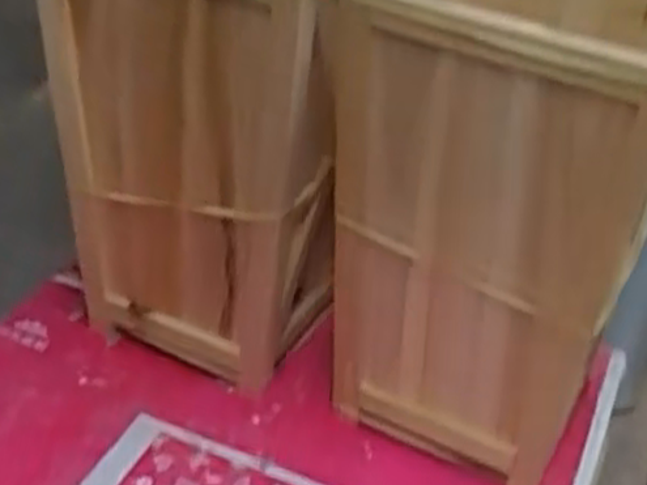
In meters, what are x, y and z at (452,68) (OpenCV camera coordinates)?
(0.096, -0.129, 0.747)

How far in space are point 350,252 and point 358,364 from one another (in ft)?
0.458

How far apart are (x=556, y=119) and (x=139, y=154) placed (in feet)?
1.199

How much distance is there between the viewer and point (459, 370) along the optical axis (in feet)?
3.036

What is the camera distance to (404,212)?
0.983 meters

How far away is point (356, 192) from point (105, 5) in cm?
32.1

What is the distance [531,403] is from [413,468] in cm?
12.4

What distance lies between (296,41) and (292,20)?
0.070ft

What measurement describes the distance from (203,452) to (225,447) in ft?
0.068

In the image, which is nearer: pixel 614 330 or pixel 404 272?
pixel 404 272

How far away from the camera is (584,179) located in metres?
0.753

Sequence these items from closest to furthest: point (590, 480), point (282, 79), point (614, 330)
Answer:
1. point (282, 79)
2. point (590, 480)
3. point (614, 330)

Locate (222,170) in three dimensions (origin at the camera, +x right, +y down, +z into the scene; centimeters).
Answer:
(-8.6, -6.2, 87.4)

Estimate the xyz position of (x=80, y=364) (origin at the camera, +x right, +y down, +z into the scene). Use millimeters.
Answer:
(-239, 119, 1011)

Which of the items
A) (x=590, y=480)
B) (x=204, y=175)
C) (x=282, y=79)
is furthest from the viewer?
(x=590, y=480)

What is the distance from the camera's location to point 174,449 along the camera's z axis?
37.15 inches

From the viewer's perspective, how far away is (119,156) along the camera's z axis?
0.900 m

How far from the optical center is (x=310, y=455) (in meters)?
0.965

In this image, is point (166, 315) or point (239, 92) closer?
point (239, 92)

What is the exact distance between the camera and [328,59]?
841 millimetres

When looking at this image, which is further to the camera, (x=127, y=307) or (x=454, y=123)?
(x=127, y=307)

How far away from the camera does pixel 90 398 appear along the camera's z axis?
99.8 cm

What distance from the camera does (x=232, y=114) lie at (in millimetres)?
834
